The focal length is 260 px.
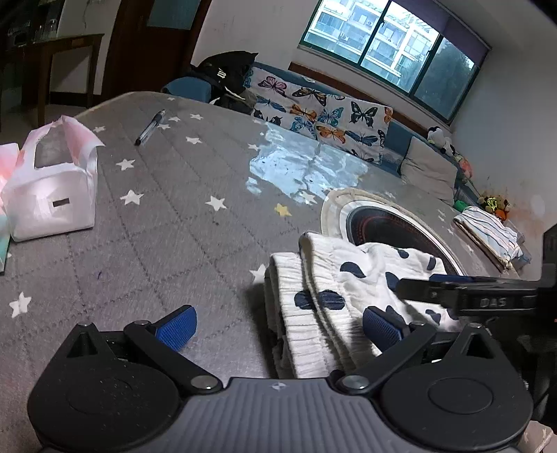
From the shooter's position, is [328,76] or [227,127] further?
[328,76]

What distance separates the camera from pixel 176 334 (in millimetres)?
117

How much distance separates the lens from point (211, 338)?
0.164 m

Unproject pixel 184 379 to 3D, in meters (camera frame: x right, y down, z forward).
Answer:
(-0.026, 0.037, 0.061)

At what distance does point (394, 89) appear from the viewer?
7.342 feet

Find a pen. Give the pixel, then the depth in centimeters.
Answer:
(149, 127), 33.2 centimeters

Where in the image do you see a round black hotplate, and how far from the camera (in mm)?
(390, 223), 397 mm

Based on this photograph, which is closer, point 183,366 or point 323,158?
point 183,366

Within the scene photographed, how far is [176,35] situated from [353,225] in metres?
2.366

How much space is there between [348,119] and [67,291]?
200.6cm

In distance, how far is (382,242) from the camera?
0.342m

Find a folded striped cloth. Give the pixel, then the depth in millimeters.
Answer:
[487,233], 523 millimeters

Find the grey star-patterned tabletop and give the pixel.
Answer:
(180, 223)

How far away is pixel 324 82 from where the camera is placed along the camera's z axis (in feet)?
6.532

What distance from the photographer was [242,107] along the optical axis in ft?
4.480

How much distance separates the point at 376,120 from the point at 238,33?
1308 millimetres

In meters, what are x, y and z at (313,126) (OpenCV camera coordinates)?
(0.244, -0.855, 1.712)

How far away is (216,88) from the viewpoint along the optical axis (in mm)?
1283

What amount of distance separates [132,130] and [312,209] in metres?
0.301

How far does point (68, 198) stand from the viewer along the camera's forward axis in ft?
0.501
